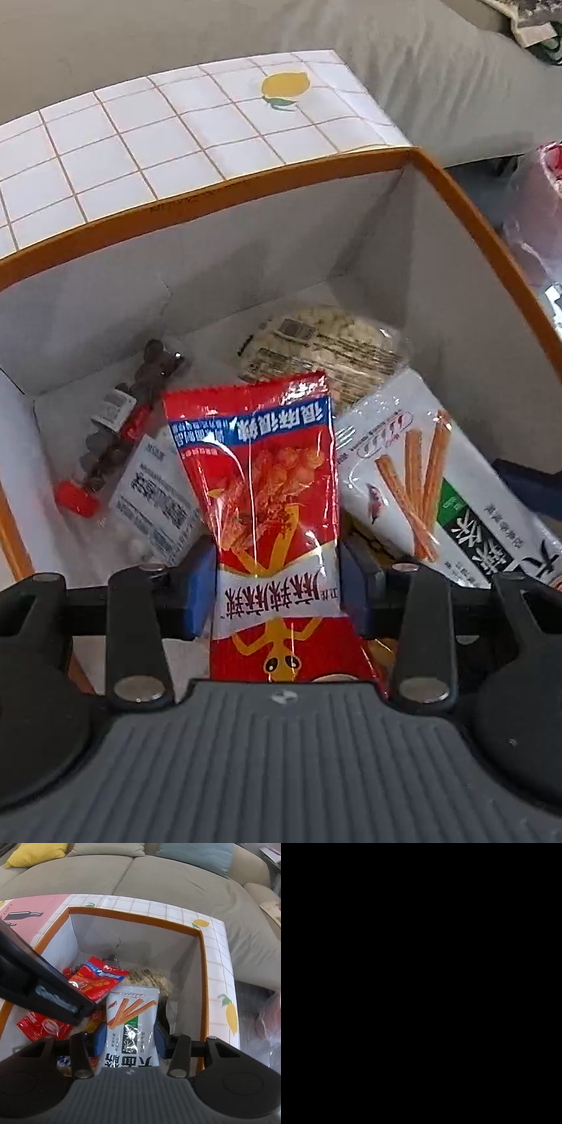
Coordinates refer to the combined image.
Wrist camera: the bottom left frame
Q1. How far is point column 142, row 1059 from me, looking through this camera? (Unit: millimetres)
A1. I'd estimate 124 millimetres.

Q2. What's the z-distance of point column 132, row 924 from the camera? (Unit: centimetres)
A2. The camera is 23.5 centimetres from point column 132, row 924.

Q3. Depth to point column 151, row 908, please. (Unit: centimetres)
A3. Estimated at 42.9 centimetres.

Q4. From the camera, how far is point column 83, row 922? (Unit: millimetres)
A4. Its depth is about 242 millimetres.

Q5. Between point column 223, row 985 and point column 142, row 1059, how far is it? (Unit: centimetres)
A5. ~26.9 centimetres

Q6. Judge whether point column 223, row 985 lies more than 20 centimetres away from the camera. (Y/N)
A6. Y

